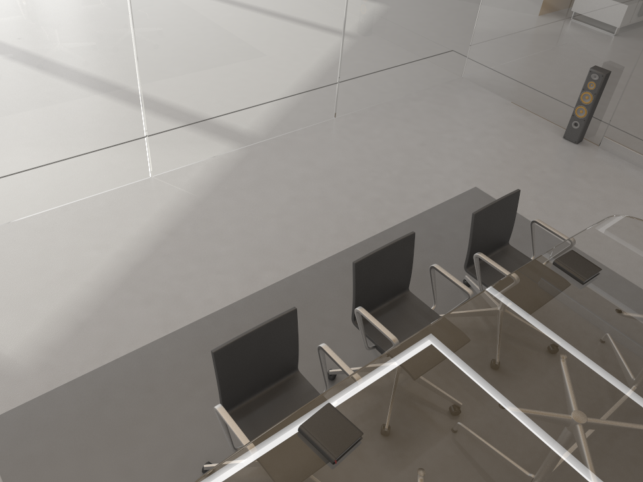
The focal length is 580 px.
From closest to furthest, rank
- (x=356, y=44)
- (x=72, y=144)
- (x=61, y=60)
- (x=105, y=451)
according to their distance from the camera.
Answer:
1. (x=105, y=451)
2. (x=61, y=60)
3. (x=72, y=144)
4. (x=356, y=44)

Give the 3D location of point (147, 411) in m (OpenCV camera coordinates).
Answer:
(-0.89, 0.87, 2.99)

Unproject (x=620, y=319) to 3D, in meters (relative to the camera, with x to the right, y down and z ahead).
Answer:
(1.41, 0.37, 2.76)

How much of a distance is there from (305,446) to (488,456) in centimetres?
68

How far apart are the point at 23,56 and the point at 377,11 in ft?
9.70

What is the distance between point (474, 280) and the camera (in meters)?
3.96

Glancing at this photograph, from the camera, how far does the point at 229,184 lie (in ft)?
15.0

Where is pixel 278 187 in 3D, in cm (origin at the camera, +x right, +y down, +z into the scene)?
(-34, -42, 461)

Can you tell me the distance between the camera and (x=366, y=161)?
16.4 ft

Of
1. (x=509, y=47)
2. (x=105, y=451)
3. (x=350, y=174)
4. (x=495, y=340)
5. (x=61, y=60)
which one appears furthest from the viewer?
(x=509, y=47)

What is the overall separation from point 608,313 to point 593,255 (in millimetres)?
436

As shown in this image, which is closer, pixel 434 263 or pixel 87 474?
pixel 87 474

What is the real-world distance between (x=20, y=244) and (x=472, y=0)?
474 centimetres

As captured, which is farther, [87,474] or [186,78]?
[186,78]

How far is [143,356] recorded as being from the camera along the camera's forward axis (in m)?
3.25

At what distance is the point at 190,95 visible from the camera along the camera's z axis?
4.39 metres

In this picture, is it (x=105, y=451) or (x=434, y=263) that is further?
(x=434, y=263)

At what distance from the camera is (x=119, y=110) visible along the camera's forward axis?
4092 millimetres

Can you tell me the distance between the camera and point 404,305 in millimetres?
3128

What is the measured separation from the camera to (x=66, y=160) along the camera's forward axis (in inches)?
159

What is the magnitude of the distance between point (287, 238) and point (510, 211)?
154 cm

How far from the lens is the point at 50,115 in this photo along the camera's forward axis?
12.5ft

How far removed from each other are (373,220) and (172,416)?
2.09 metres
